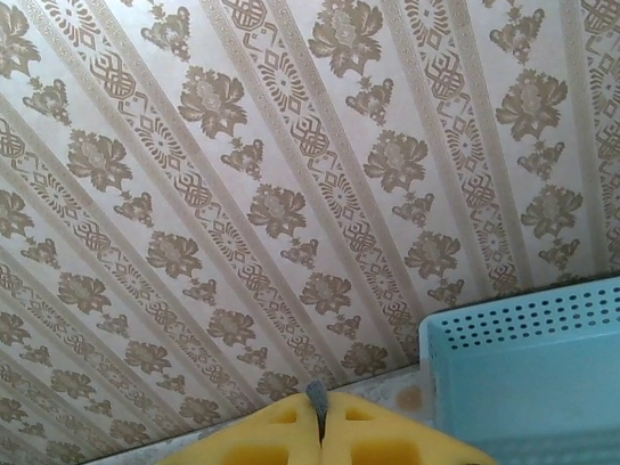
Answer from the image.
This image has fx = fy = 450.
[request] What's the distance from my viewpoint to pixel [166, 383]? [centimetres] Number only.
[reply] 66.5
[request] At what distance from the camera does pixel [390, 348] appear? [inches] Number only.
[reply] 24.4
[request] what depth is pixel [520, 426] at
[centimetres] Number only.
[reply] 48.4
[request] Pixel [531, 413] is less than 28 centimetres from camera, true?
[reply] No
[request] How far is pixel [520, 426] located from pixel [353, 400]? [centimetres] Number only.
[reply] 49.5
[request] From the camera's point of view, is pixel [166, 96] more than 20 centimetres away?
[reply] Yes
